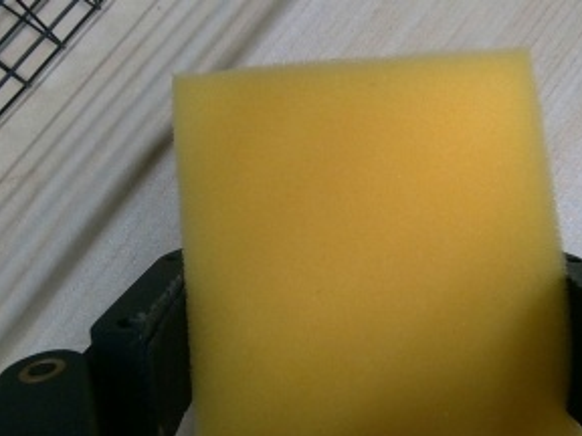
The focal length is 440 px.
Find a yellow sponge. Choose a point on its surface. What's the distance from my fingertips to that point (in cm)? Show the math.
Where the fingertips would meet: at (364, 271), depth ~ 11.4 cm
Yellow sponge: at (372, 263), depth ~ 7.9 cm
Forward = object depth - fingertip depth = 7.9 - 11.4 = -3.5 cm
Right of the fingertips ~ -0.1 cm
Down from the fingertips ~ -0.4 cm
Distance = sqrt(forward**2 + right**2 + down**2) = sqrt((-3.5)**2 + (-0.1)**2 + (-0.4)**2) = 3.5 cm
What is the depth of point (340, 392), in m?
0.078
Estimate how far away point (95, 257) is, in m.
0.108
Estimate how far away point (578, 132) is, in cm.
11.7
